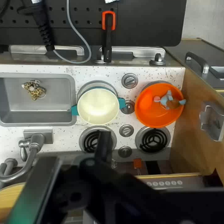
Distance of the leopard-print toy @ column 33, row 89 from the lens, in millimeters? approx. 817 millimeters
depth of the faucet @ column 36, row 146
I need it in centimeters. approx. 78.0 centimeters
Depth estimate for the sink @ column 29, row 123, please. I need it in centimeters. approx. 80.8 centimeters
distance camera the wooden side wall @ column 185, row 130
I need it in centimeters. approx. 71.2 centimeters
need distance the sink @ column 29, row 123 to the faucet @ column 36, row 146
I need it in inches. approx. 3.3 inches
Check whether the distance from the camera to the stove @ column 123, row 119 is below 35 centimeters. no
